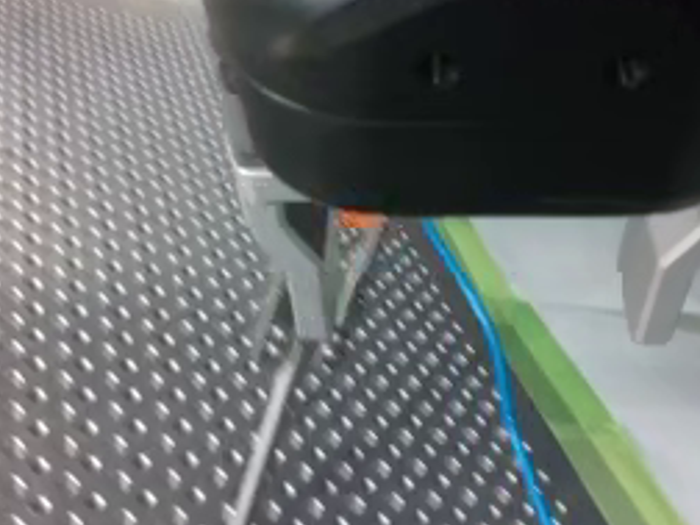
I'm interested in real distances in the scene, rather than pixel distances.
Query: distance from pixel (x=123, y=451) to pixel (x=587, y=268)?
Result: around 41.1 cm
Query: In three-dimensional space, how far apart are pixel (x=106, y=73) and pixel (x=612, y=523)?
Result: around 49.5 cm
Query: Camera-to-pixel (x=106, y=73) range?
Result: around 67.4 cm
